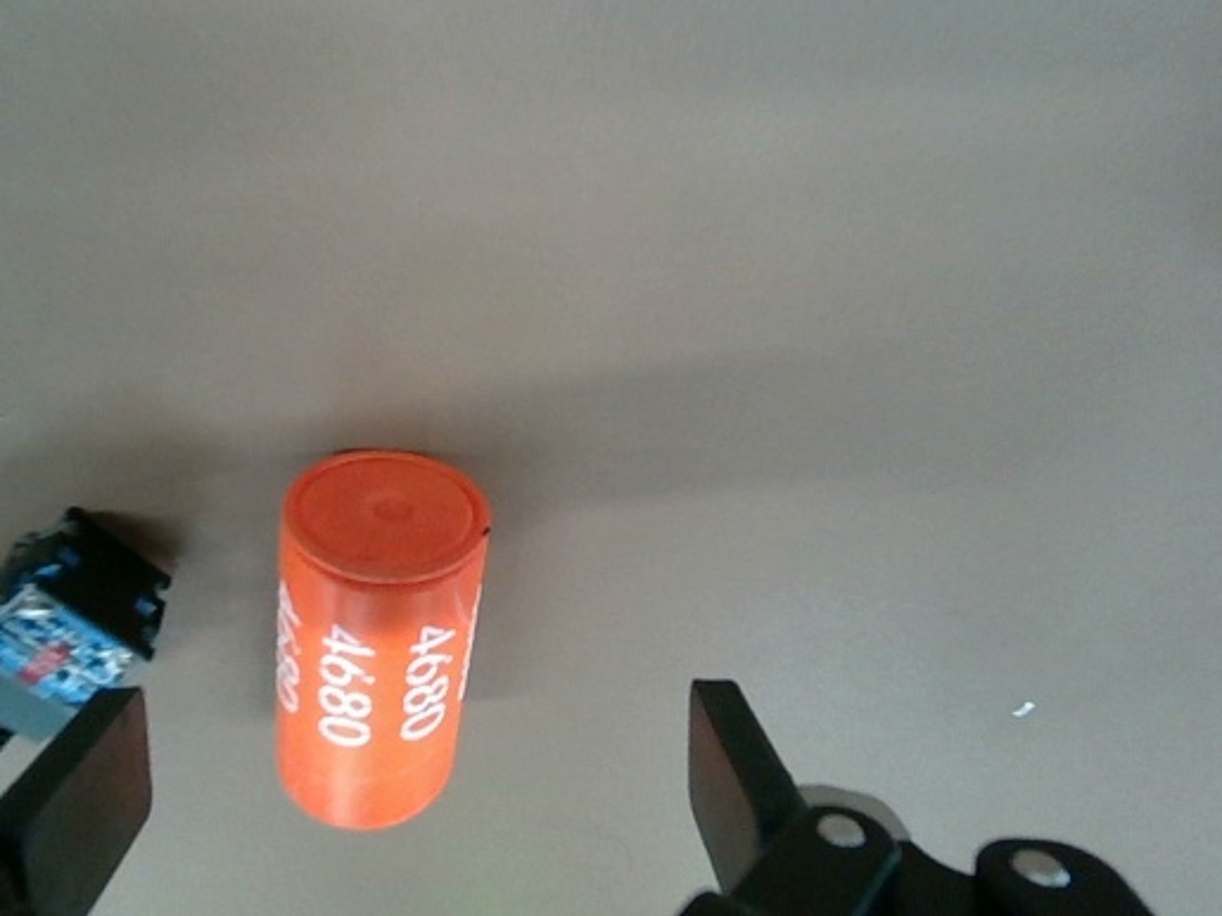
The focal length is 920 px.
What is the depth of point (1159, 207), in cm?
21.1
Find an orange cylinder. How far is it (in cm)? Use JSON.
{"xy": [383, 535], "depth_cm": 19.8}
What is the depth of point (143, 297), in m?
0.196
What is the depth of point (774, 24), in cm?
18.2
